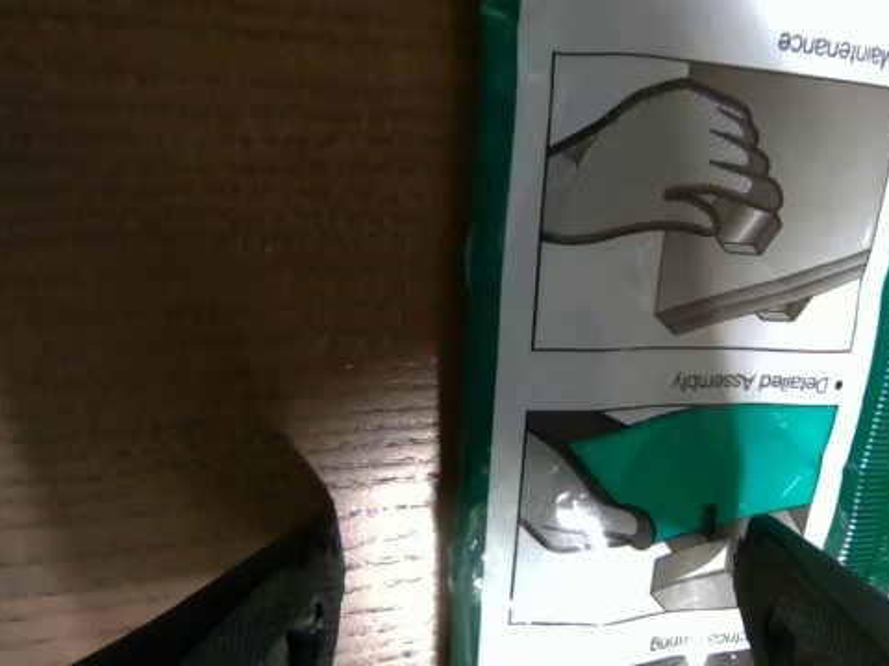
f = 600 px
Measured sideways from the fingers, the position of the package at 760,158 is 0.03 metres right.
